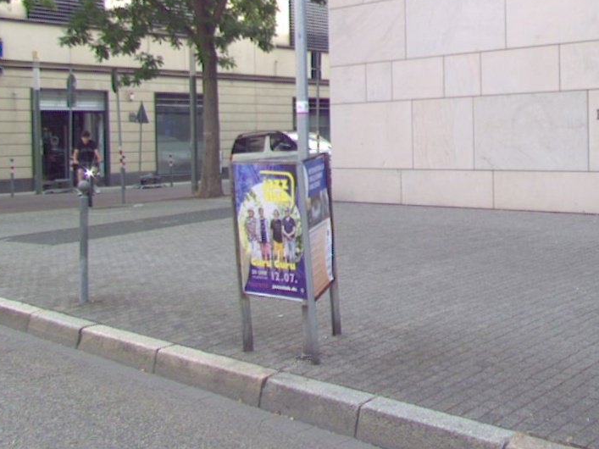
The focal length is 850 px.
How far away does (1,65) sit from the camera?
29.1m

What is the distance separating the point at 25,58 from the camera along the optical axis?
29.6 metres

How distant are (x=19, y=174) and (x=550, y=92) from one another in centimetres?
2220

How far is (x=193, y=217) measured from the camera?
46.3 feet

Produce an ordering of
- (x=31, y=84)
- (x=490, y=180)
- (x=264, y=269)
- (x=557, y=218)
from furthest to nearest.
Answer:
(x=31, y=84) → (x=490, y=180) → (x=557, y=218) → (x=264, y=269)

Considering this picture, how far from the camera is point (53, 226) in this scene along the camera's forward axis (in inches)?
550

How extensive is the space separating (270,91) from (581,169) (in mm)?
27352

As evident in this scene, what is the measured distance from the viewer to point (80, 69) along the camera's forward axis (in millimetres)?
31190

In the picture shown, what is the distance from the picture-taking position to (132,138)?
32828 millimetres

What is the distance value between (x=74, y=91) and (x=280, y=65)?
10.4 metres

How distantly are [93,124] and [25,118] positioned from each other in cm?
286

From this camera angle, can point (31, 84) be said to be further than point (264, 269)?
Yes

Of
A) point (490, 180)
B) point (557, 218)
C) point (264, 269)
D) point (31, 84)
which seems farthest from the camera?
point (31, 84)

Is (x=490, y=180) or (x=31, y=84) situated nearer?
(x=490, y=180)

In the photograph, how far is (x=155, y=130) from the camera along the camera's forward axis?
3365cm

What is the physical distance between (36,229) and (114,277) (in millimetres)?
5475

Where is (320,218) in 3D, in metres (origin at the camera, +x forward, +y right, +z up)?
(5.58, 0.15, 0.05)

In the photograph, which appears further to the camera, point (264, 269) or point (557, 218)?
point (557, 218)

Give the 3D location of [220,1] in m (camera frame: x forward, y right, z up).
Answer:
(20.03, -1.84, 5.14)

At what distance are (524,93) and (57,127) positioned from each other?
23121 mm

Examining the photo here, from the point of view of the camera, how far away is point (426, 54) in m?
13.3

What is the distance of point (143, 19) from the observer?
19.3 m

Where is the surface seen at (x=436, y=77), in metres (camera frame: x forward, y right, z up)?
(13.17, 2.19, 2.27)
